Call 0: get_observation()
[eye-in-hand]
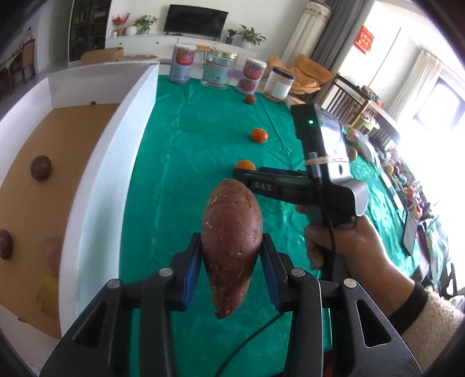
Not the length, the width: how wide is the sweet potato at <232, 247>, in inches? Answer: 1.3 in
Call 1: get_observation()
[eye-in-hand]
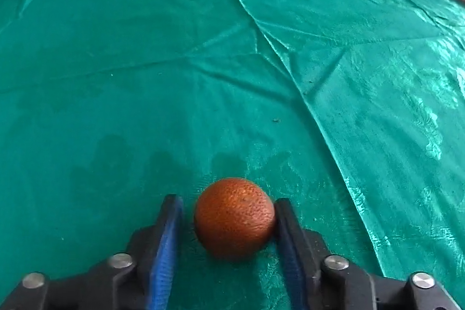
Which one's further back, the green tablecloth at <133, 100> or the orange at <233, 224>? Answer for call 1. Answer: the green tablecloth
